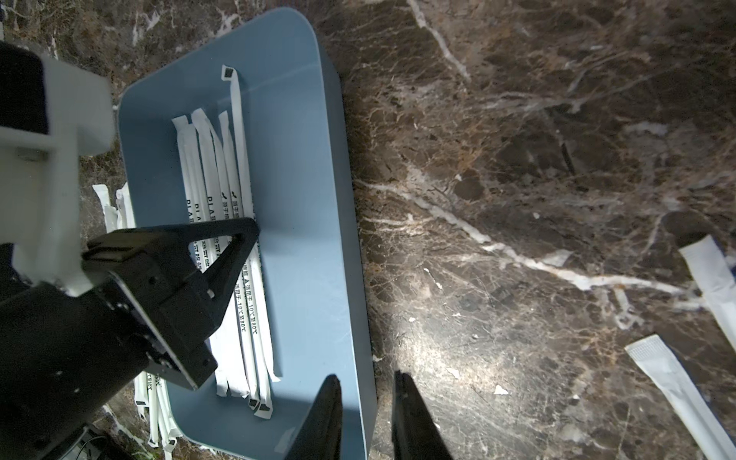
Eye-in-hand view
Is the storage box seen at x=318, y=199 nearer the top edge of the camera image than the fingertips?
Yes.
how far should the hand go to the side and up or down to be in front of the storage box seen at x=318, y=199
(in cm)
3.5 cm left, 2.5 cm up.
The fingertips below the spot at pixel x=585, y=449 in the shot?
No.
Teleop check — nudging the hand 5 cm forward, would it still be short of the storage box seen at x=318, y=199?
Yes.
